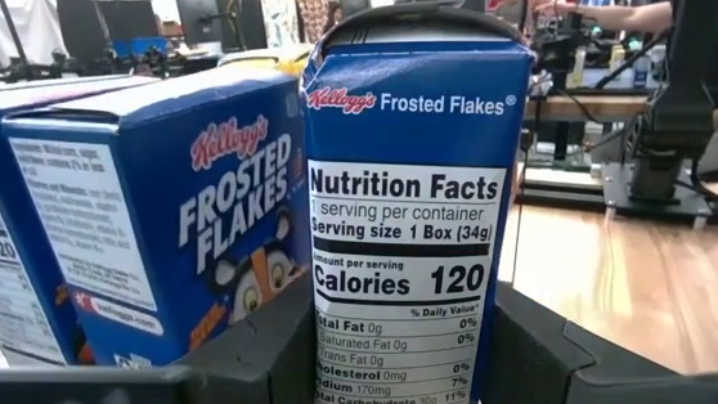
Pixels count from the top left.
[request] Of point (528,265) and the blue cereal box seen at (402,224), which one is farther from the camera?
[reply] Point (528,265).
